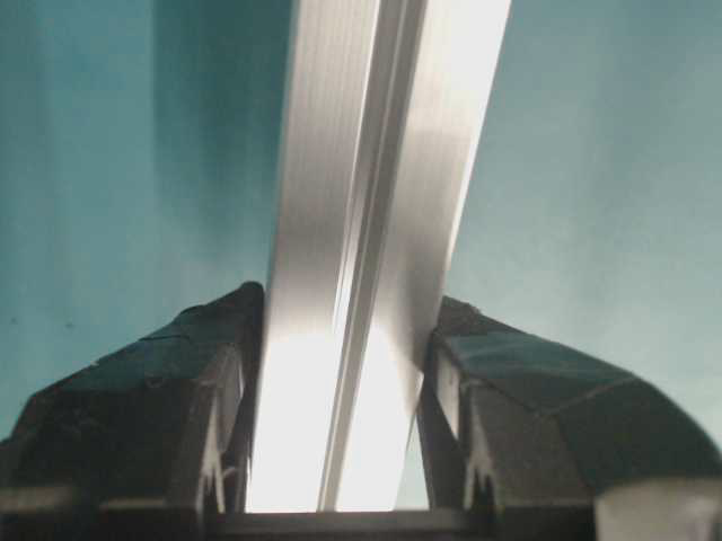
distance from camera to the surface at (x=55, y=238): 0.230 m
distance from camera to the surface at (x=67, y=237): 0.229 m
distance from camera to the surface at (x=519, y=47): 0.203 m
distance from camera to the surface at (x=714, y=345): 0.246 m
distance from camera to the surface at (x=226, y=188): 0.221 m
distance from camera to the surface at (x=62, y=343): 0.248 m
